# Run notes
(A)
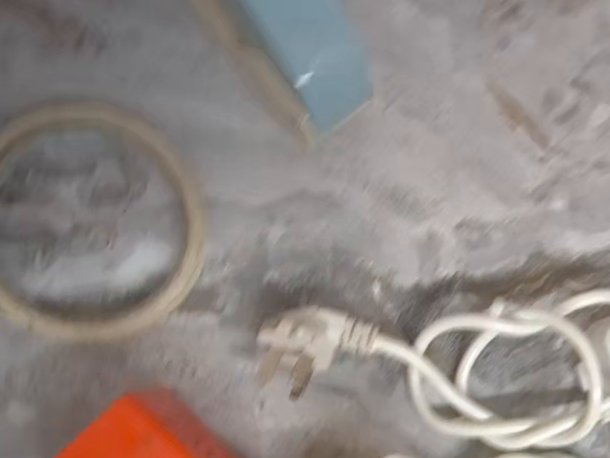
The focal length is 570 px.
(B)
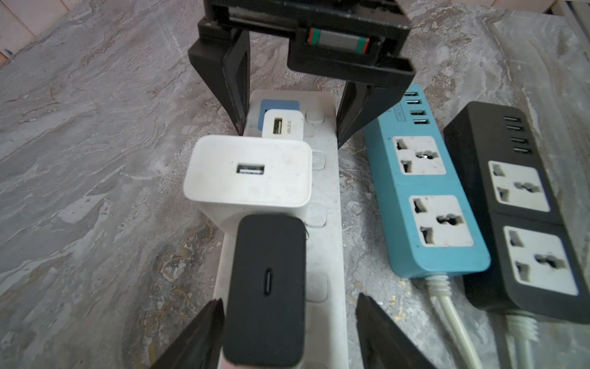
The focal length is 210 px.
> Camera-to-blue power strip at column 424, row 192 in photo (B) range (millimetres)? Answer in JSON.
{"estimate_mm": 147}
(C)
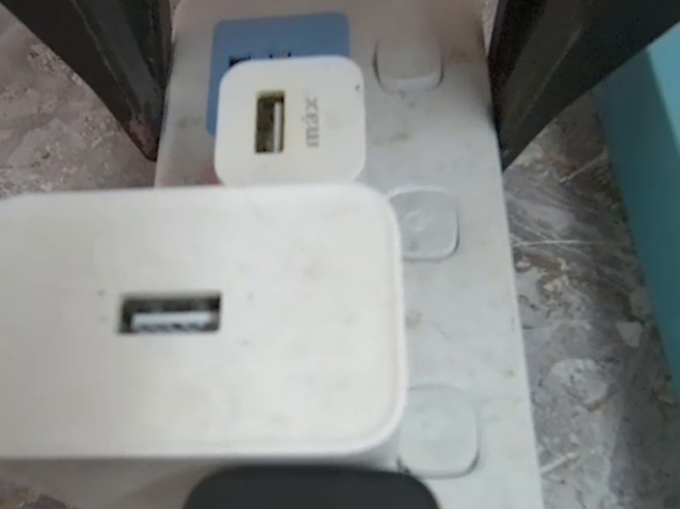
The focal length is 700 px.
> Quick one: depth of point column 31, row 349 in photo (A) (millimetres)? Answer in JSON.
{"estimate_mm": 281}
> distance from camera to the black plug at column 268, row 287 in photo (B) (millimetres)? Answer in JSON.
{"estimate_mm": 72}
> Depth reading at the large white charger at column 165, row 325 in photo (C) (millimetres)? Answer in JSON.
{"estimate_mm": 74}
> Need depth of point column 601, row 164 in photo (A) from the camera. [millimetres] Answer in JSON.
{"estimate_mm": 292}
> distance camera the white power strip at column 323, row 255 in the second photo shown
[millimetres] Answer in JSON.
{"estimate_mm": 127}
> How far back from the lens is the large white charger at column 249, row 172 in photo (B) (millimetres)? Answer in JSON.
{"estimate_mm": 86}
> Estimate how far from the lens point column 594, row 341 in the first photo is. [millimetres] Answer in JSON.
{"estimate_mm": 254}
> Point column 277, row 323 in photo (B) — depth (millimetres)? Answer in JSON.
{"estimate_mm": 67}
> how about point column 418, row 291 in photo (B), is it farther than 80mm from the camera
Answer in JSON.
{"estimate": true}
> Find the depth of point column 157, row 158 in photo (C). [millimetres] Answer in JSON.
{"estimate_mm": 161}
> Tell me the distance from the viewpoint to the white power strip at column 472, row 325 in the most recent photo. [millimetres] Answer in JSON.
{"estimate_mm": 134}
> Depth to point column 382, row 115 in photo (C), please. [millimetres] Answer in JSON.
{"estimate_mm": 161}
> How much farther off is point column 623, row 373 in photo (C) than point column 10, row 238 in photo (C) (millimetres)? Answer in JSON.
{"estimate_mm": 82}
